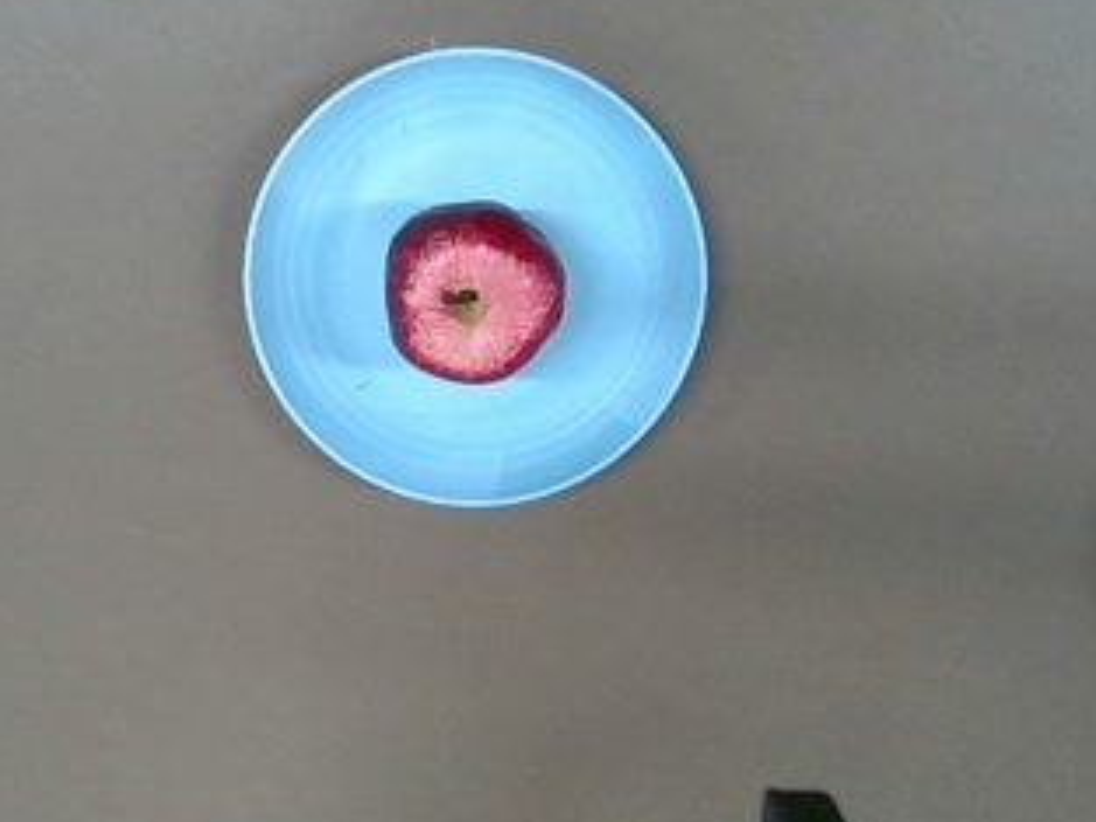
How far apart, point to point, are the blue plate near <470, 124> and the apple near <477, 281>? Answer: My estimate is 0.094 metres.
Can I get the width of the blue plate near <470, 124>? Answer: Best guess: 0.198 metres.
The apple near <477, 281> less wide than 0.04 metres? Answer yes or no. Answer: No.
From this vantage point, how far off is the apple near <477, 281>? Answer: Its depth is about 0.525 metres.
